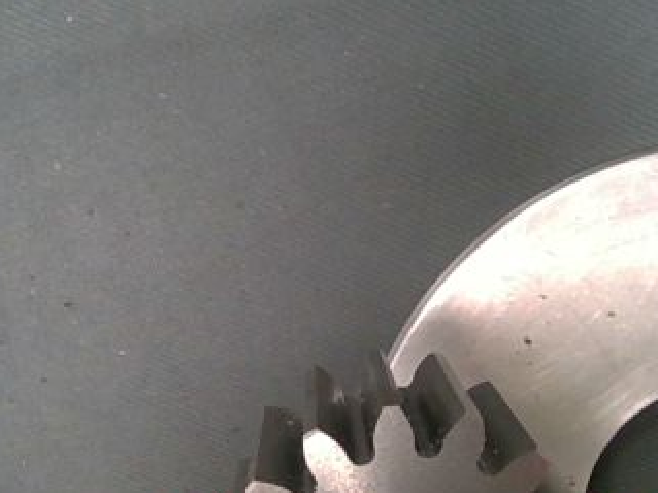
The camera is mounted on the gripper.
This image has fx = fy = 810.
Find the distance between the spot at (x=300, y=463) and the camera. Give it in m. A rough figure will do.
Estimated at 0.09 metres.
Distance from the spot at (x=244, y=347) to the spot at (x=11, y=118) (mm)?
About 61 millimetres.
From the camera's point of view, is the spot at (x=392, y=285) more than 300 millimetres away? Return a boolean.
False
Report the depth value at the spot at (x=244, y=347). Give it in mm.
Depth: 158 millimetres.
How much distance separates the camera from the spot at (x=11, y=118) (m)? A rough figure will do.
Close to 0.15 metres.
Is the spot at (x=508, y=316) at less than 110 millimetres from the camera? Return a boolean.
False
